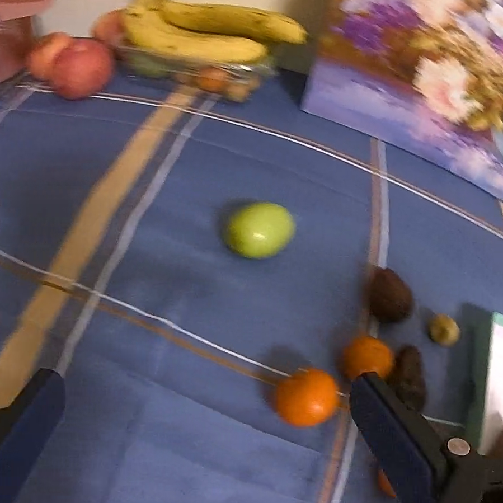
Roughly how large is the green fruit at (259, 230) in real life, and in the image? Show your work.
Real span ~ 4.0 cm
Edge pixels: (259, 202), (259, 258)
Apparent span = 258 - 202 = 56 px
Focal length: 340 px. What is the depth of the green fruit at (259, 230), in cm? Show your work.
Distance = focal length * real span / apparent span = 340 * 4.0 / 56 = 24.3 cm
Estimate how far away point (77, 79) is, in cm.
32.1
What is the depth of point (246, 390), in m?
0.21
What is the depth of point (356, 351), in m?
0.20
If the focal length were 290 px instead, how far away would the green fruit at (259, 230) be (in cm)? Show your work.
Distance = focal length * real span / apparent span = 290 * 4.0 / 56 = 20.7 cm
